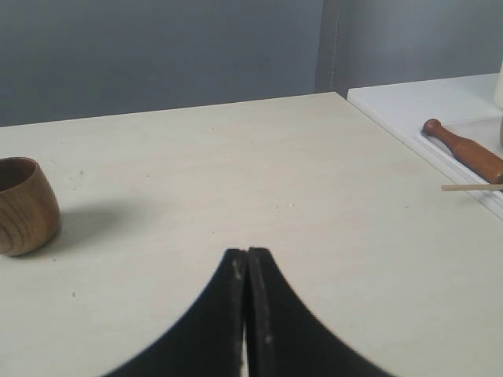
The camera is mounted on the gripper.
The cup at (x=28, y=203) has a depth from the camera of 34.6 cm.
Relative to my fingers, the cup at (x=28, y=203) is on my left.
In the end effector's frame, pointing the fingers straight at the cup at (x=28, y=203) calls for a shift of 19.3 cm left and 7.5 cm down.
